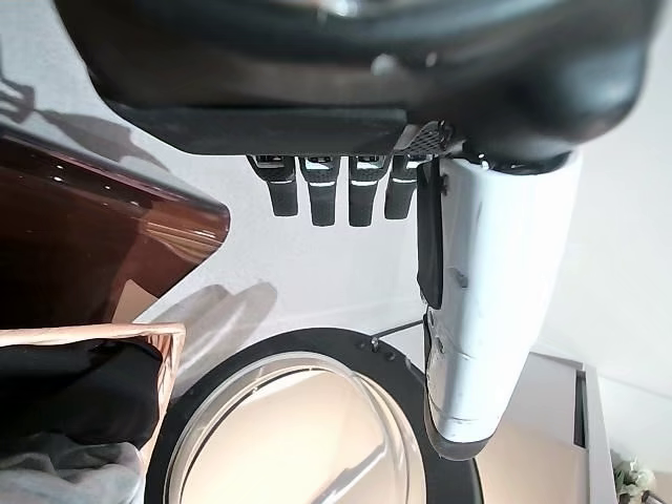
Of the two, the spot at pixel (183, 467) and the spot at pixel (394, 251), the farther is the spot at pixel (394, 251).
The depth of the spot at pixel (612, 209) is 103.0 cm.
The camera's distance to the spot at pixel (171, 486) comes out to 35.4 cm.
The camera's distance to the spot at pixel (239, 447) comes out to 47.9 cm.
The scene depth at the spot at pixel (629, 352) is 108.1 cm.
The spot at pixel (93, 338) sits 23.7 cm from the camera.
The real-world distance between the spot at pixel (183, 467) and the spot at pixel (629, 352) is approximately 131.7 cm.
